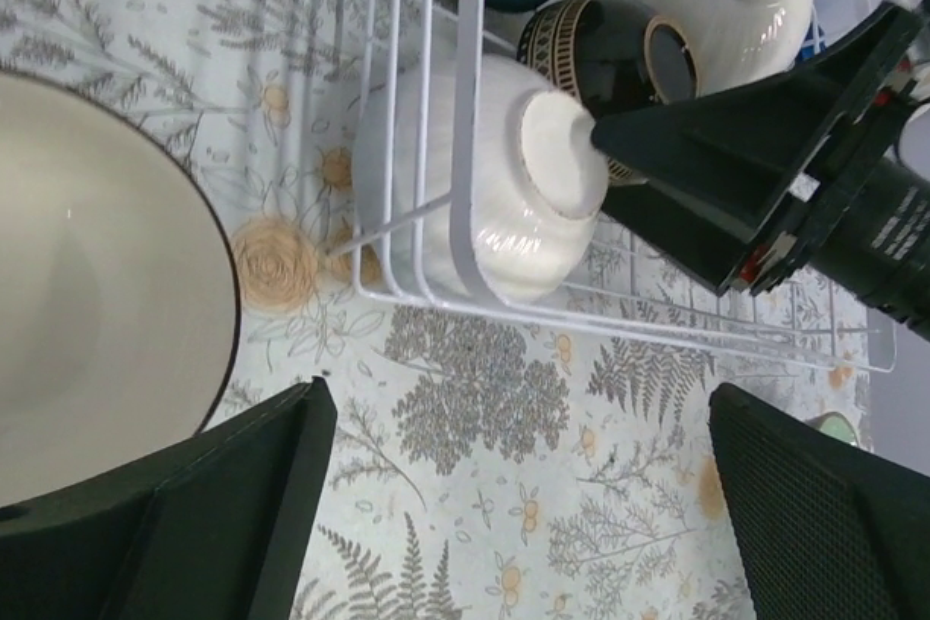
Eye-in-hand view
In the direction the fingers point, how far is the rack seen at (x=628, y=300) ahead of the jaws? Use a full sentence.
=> In the gripper's forward direction, the gap from the tips to the rack measures 20.4 centimeters.
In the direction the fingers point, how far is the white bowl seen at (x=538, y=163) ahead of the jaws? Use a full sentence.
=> In the gripper's forward direction, the gap from the tips to the white bowl seen at (x=538, y=163) measures 12.0 centimeters.
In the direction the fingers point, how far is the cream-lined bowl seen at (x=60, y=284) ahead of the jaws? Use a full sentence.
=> In the gripper's forward direction, the gap from the tips to the cream-lined bowl seen at (x=60, y=284) measures 6.1 centimeters.
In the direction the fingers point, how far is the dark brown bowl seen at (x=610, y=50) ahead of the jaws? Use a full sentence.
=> In the gripper's forward direction, the gap from the tips to the dark brown bowl seen at (x=610, y=50) measures 22.1 centimeters.
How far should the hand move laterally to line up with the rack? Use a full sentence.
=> Seen from the wrist camera, the rack is offset from the fingertips by 7.0 centimeters to the right.
